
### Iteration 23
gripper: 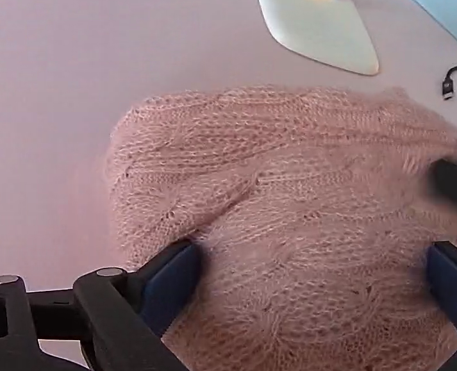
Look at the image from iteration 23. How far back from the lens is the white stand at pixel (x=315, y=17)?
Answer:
31.4 cm

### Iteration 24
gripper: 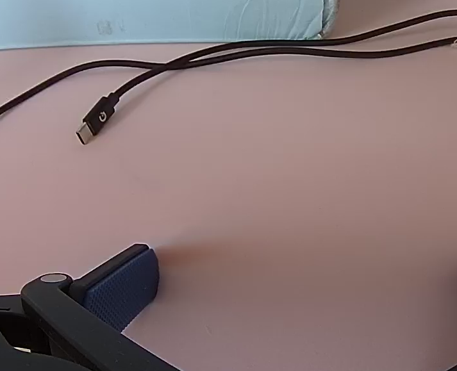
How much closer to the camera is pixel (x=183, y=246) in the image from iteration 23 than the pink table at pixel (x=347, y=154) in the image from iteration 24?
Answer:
4.8 cm
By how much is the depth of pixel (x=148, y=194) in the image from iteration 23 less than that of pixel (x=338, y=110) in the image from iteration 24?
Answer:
5.0 cm
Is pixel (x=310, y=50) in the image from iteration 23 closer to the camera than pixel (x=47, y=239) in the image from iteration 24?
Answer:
No
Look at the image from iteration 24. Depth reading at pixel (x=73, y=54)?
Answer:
27.2 cm
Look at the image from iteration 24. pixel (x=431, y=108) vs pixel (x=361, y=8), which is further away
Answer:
Pixel (x=361, y=8)
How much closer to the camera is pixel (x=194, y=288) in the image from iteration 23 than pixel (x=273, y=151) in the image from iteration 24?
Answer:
5.1 cm
